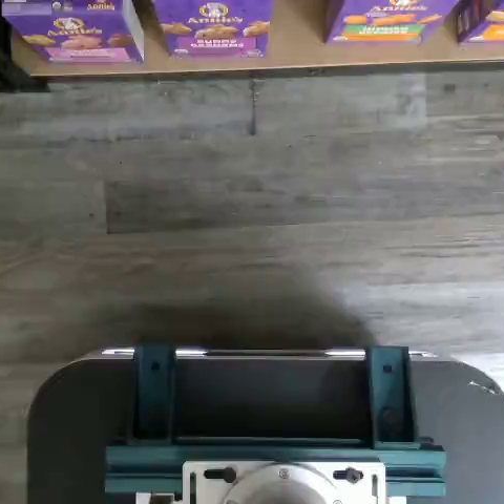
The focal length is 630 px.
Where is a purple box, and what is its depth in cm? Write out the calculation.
Pixel: (76, 30)
Endpoints: (19, 31), (142, 31)
Size in pixels = 142 - 19 = 123 px
Physical size ≈ 16.3 cm
Distance from the camera = focal length · physical size / size in pixels = 630 · 16.3 / 123 = 83.5 cm
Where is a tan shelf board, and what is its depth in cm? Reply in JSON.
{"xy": [297, 44], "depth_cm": 91.8}
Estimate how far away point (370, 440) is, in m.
0.614
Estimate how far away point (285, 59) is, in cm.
91.9
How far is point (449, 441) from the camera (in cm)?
65.9
